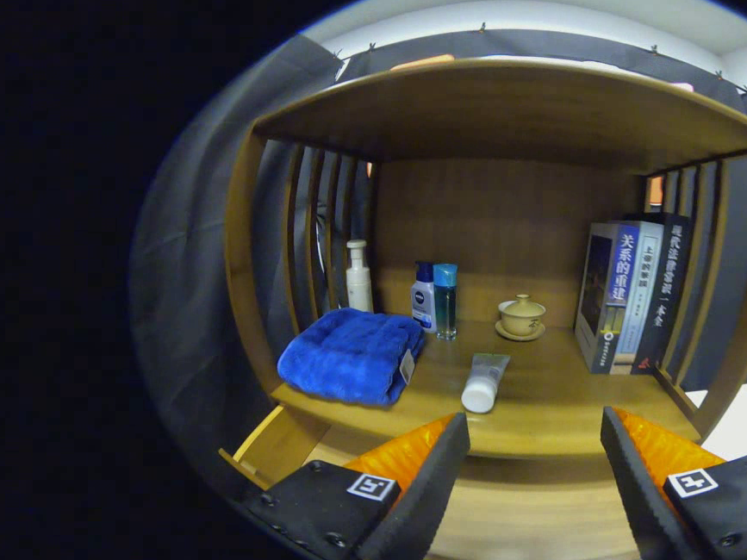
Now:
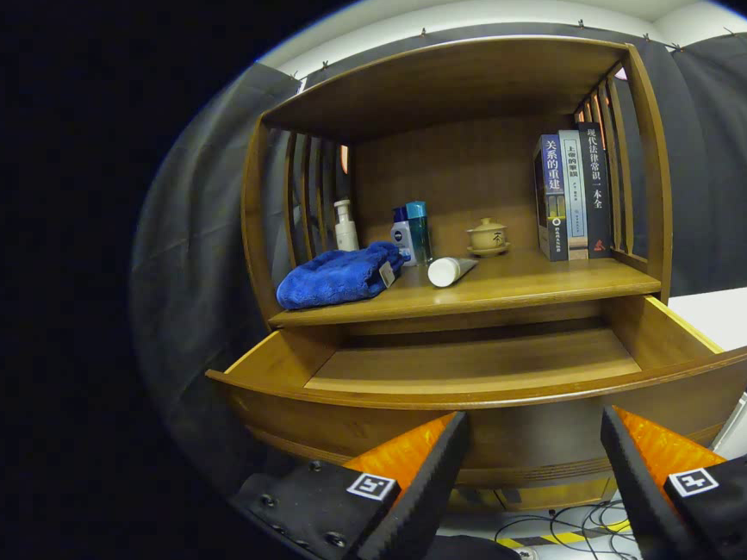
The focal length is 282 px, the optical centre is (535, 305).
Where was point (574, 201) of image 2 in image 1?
[634, 315]
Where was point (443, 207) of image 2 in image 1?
[474, 263]
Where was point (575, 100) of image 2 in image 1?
[656, 164]
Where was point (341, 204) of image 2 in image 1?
[355, 246]
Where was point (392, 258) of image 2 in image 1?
[413, 341]
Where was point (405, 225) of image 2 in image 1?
[429, 288]
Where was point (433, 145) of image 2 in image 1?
[477, 184]
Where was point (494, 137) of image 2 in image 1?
[551, 189]
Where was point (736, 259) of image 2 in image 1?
out of view
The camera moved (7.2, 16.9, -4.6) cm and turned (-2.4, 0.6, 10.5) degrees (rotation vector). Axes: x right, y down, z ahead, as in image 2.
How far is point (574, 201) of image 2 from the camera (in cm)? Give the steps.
In image 1: (634, 315)
Lens distortion: too large to triangulate
Depth by eye ~ 42.9 cm
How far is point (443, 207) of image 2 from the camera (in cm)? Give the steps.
In image 1: (474, 263)
Lens distortion: too large to triangulate
Depth by eye ~ 59.7 cm
